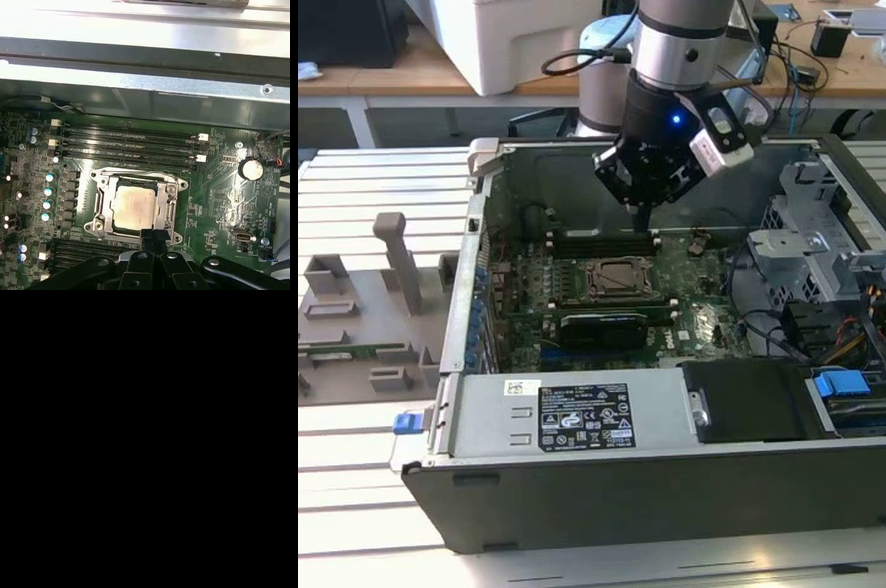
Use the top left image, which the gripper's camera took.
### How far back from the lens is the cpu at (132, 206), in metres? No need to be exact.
0.25 metres

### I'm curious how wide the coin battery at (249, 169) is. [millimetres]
24 millimetres

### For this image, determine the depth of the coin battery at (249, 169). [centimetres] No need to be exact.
24 centimetres

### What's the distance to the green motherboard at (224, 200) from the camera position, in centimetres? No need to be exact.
25 centimetres

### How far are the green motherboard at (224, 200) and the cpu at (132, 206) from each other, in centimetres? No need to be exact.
10 centimetres

